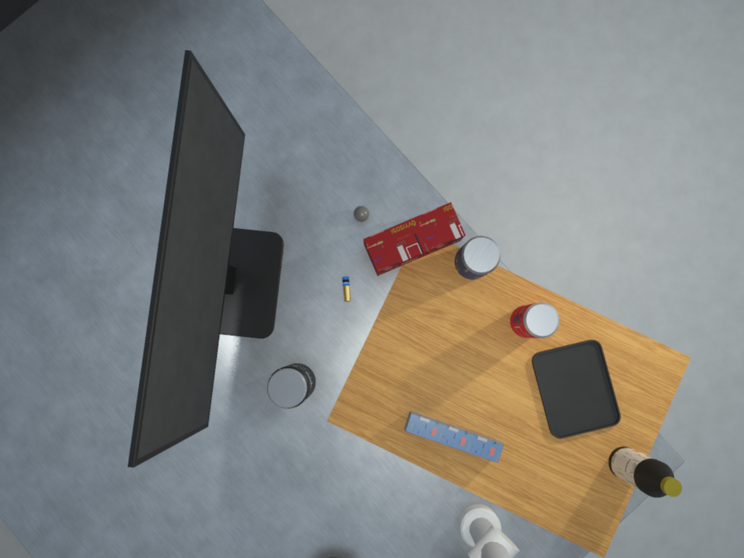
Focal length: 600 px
In this photo, does the battery at (346, 288) lie less than 90cm from the point the shot was taken from? Yes or no?
no
Depth-wise, which is further back, the bottle at (644, 472) or pixel (84, 373)?
pixel (84, 373)
Report the depth difference of the tray at (575, 389) with respect to pixel (653, 488).
17cm
does pixel (241, 272) exceed 290cm in distance from the camera
Yes or no?
no
Depth of the box at (414, 238) from the viewer?
117cm
